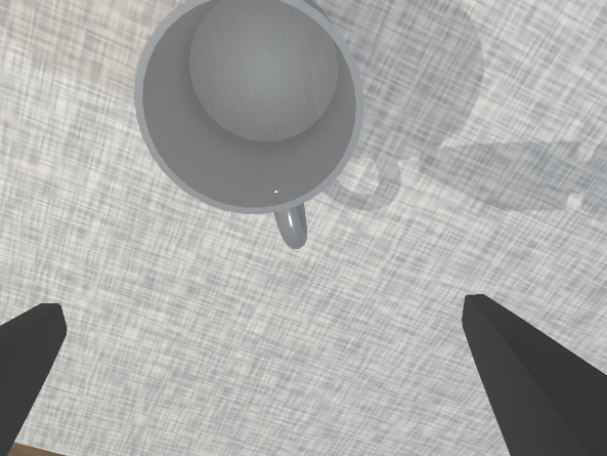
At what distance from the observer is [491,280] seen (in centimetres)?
33.3

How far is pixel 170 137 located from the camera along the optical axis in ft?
0.692

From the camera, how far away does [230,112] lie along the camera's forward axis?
276 millimetres

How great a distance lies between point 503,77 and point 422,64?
4.6cm

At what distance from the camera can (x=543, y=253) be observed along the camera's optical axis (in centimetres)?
32.4

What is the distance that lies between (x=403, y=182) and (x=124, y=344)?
224 mm

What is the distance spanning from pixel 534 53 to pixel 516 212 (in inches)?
3.74

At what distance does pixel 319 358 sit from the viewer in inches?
14.25

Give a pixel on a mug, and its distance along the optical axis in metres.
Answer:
(250,101), 0.273 metres

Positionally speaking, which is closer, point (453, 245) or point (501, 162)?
point (501, 162)

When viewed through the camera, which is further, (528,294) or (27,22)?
(528,294)

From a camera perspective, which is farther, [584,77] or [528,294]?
[528,294]

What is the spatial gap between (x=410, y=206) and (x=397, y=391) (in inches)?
6.08

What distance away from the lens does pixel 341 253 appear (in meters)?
0.322

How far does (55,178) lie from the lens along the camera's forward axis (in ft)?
0.974

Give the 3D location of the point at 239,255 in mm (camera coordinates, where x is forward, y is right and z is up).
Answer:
(322, -42, -18)

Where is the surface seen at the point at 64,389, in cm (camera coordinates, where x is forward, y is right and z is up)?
(37.3, -17.8, -12.0)

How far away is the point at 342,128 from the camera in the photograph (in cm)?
21.5
